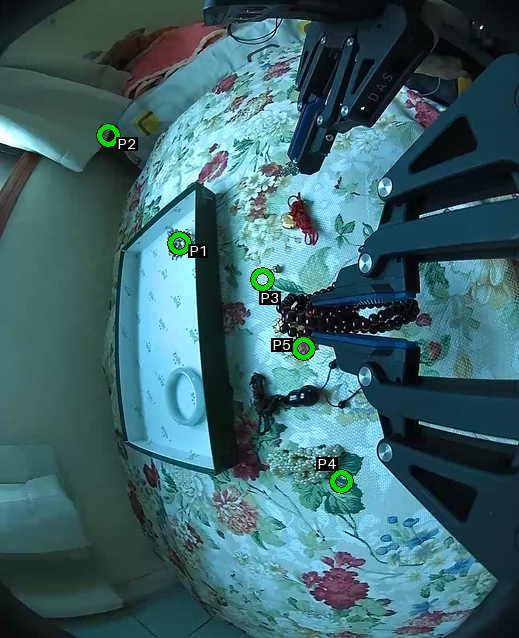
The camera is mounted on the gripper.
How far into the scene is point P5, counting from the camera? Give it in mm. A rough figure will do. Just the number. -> 200
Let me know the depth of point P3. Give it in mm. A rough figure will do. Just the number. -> 234
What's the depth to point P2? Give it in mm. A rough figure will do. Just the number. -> 472
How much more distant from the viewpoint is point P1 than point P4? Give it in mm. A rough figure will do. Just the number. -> 145
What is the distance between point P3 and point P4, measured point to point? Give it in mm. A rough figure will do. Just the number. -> 197
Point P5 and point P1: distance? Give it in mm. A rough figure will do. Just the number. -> 217
